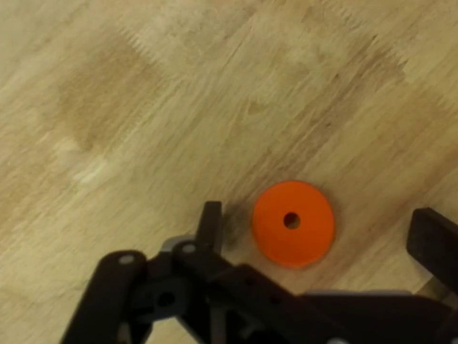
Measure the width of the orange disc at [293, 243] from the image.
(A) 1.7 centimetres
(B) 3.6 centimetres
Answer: (B) 3.6 centimetres
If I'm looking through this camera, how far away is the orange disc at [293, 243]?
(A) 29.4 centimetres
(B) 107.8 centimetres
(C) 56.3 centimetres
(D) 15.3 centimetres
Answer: (D) 15.3 centimetres
